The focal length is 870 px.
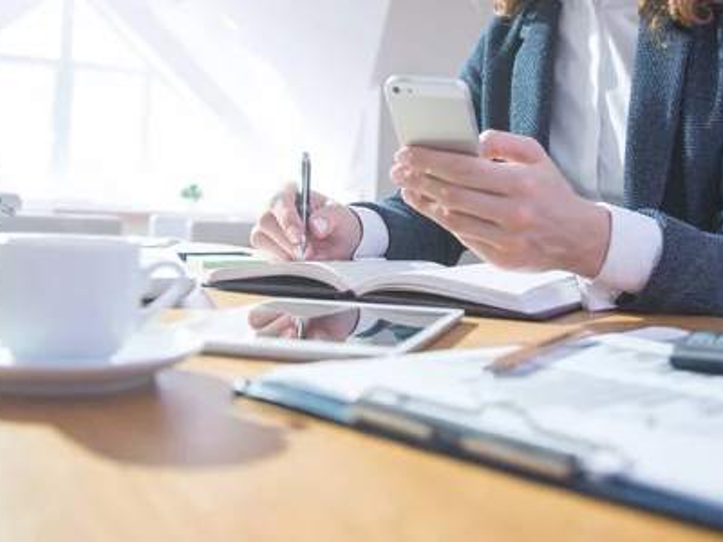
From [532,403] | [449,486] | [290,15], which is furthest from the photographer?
[290,15]

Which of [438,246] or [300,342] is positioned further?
[438,246]

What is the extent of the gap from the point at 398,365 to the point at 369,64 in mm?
3655

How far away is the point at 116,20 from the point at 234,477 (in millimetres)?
5893

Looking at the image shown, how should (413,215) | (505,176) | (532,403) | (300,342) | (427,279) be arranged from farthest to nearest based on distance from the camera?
(413,215)
(427,279)
(505,176)
(300,342)
(532,403)

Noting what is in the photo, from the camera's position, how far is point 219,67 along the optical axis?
552cm

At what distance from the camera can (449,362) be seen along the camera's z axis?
1.64 feet

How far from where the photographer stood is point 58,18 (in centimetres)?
569

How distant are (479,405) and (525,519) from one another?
3.7 inches

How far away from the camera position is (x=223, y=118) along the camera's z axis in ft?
19.5

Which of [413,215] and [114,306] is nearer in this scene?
[114,306]

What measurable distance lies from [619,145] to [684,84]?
188mm

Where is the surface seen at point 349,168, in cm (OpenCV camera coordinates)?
(-7, -56, 477)

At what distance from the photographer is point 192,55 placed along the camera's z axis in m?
5.67

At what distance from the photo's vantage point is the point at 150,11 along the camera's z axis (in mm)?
5425

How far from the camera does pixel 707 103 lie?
1.10 meters

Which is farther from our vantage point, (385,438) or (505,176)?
(505,176)

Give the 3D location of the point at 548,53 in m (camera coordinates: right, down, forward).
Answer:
(0.28, -0.33, 1.33)

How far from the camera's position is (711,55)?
112 cm

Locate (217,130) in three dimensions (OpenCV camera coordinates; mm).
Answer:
(-1002, -977, 6055)

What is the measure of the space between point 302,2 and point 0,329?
3807 mm

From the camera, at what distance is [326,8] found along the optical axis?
3946 mm

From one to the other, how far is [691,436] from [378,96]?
11.9ft
